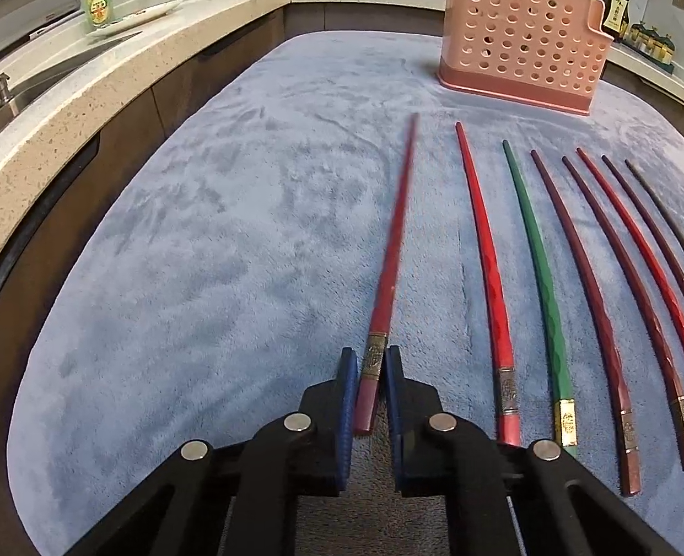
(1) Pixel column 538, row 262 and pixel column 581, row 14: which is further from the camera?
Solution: pixel column 581, row 14
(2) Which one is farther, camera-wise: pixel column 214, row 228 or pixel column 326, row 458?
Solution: pixel column 214, row 228
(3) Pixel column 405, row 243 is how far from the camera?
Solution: 16.6 cm
